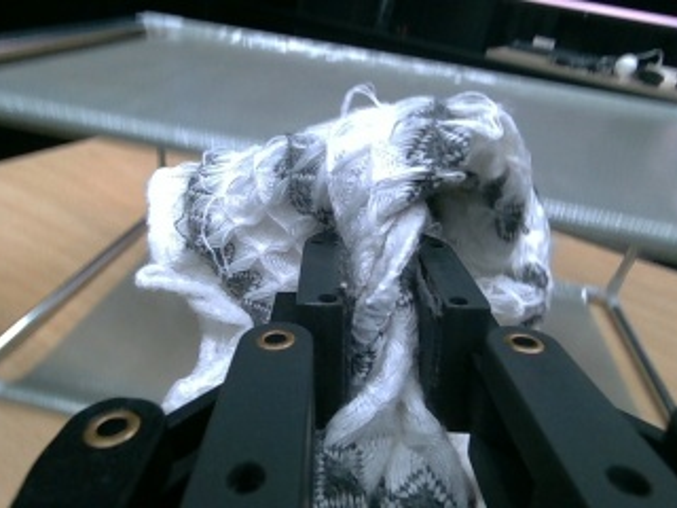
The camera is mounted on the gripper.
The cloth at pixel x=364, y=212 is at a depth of 9.3 cm.
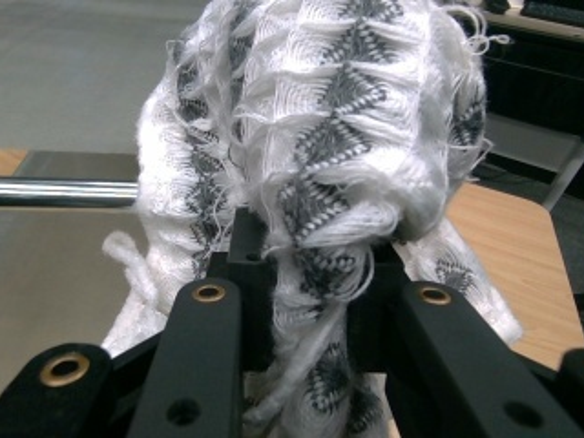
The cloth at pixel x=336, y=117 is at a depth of 7.5 cm.
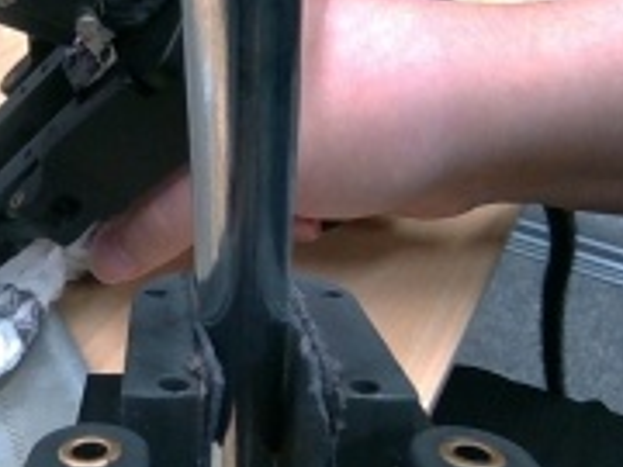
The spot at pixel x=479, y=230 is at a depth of 29.4 cm.
